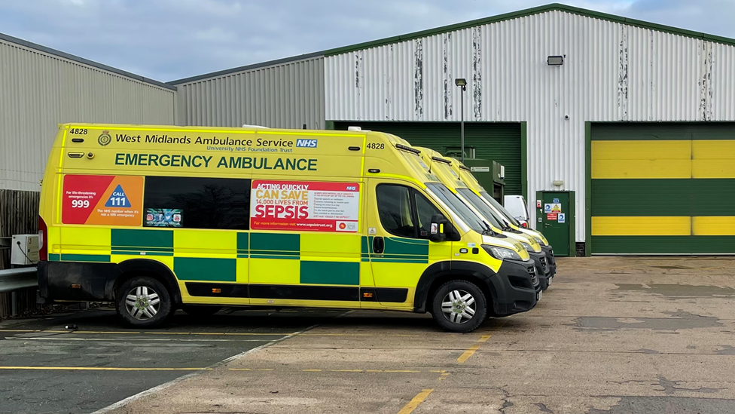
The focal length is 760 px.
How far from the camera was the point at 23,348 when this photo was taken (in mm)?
9109

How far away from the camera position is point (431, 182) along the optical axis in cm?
1073

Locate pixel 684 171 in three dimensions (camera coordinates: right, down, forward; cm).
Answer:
(1096, -122, 2634)

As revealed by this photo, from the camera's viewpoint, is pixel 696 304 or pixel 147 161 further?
pixel 696 304

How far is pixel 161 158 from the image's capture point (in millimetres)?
10570

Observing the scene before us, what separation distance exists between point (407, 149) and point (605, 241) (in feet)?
58.2

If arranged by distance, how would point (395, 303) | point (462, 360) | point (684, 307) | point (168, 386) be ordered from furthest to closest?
point (684, 307) > point (395, 303) > point (462, 360) > point (168, 386)

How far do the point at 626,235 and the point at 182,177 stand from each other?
19882 millimetres

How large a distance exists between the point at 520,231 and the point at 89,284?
7.54m

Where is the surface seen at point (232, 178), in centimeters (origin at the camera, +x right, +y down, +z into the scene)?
(-186, -39, 1048)

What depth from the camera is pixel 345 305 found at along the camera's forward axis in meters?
10.4

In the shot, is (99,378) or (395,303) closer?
(99,378)

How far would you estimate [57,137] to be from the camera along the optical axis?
10656 mm

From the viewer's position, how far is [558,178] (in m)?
26.6

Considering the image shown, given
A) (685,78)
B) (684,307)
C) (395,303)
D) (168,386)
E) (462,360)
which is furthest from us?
(685,78)

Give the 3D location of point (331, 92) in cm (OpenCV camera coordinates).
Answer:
(-123, -395, 2633)

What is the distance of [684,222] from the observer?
26.5m

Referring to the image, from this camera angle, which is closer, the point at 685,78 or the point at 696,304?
the point at 696,304

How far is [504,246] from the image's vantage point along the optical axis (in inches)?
396

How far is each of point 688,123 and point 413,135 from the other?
9.40m

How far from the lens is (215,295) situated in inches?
413

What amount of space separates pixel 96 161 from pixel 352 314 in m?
4.64

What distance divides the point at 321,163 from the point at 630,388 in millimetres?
5163
